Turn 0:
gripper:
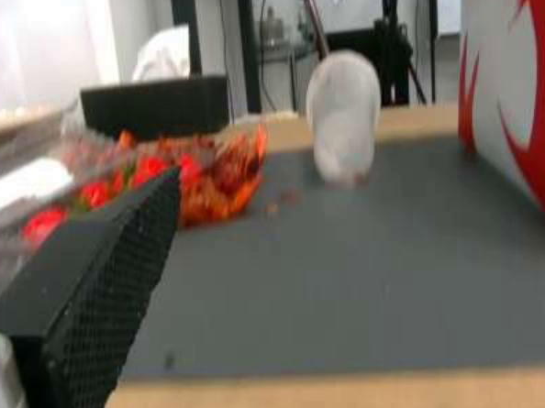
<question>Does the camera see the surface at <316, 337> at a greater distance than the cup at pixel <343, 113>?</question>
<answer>no</answer>
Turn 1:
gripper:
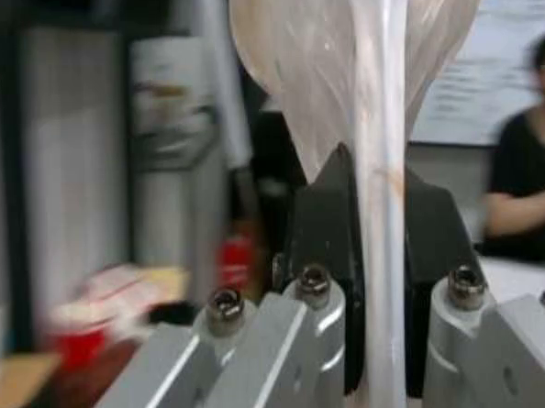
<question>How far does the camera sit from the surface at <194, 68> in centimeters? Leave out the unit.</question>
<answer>239.4</answer>
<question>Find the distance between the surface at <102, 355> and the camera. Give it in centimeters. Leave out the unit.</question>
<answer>99.6</answer>
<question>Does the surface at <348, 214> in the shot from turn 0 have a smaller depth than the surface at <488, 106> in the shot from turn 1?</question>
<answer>yes</answer>
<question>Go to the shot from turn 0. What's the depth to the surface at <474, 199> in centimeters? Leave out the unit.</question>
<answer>34.7</answer>
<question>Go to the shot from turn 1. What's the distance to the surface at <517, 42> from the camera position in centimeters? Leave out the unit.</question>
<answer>227.3</answer>
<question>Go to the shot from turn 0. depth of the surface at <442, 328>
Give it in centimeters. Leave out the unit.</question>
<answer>21.6</answer>
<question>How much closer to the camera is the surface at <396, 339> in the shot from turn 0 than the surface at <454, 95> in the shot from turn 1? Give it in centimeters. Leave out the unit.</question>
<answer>213.1</answer>
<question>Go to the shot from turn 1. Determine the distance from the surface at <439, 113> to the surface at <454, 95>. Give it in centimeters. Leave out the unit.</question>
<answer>10.8</answer>
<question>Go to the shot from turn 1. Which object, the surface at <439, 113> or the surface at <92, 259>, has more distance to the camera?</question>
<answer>surface at <439, 113></answer>
